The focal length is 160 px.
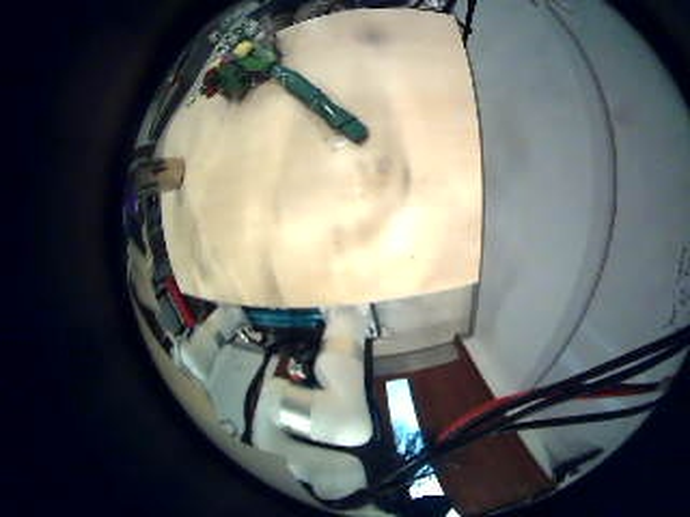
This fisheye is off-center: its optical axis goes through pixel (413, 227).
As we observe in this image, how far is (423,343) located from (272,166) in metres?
1.793

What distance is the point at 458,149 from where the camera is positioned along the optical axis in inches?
12.37

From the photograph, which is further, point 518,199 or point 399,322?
point 399,322

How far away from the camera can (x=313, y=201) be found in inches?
10.96

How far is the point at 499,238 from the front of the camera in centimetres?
92.6

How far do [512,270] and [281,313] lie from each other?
42.18 inches

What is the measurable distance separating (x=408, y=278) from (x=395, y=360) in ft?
5.206

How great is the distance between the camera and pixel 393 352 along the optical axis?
137.7 centimetres

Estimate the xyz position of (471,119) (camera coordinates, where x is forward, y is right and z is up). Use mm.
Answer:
(304, 124, 239)

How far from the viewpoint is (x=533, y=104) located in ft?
1.541

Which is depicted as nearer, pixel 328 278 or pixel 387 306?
pixel 328 278

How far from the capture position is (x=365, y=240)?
316 mm

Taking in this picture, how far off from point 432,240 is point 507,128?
76.9 centimetres

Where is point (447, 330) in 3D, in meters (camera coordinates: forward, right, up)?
(1.440, 0.327, -1.039)

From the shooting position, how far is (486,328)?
113.2 cm

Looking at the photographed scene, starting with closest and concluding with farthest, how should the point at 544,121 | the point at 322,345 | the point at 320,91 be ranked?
the point at 320,91 < the point at 322,345 < the point at 544,121

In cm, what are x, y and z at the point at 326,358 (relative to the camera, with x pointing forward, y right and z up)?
(20.8, -15.4, -22.9)

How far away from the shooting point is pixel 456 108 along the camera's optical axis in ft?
0.958

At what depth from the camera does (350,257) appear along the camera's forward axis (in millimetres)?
317

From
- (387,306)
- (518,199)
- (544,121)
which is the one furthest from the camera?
(387,306)

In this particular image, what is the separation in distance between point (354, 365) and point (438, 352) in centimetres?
160.1

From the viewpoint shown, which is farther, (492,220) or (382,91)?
(492,220)

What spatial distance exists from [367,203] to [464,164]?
0.217m
